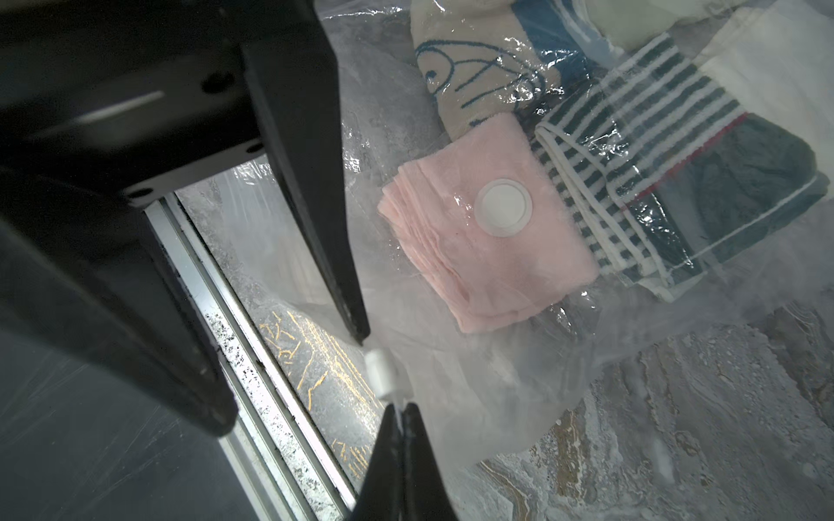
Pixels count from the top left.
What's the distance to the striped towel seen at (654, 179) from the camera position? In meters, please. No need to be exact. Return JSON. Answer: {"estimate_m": 0.30}
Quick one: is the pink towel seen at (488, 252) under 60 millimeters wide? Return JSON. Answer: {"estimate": false}
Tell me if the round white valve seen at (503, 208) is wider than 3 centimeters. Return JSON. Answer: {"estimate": true}
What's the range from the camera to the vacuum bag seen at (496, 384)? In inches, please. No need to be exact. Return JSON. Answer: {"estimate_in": 11}
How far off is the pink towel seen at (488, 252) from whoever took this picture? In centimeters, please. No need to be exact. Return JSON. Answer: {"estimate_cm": 29}
